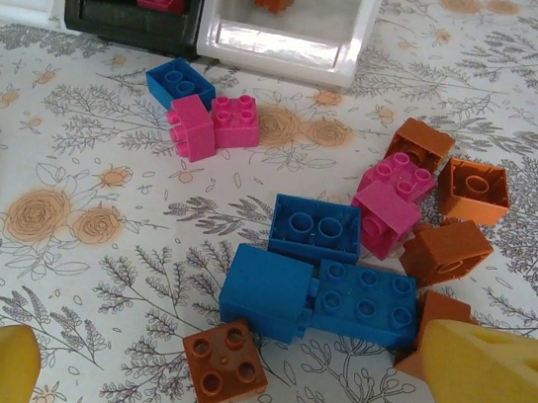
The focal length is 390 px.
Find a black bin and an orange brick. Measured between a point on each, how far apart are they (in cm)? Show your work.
Black bin: pixel (129, 32), depth ≈ 31.4 cm
Orange brick: pixel (224, 362), depth ≈ 17.3 cm
Gap across the image ≈ 22.4 cm
Depth gap = 31.4 − 17.3 = 14.1 cm
Straight-line distance = √(gap across the image² + depth gap²) = √(22.4² + 14.1²) = 26.5 cm
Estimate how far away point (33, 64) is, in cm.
34.0
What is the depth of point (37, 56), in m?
0.347
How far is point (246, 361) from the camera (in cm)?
17.0
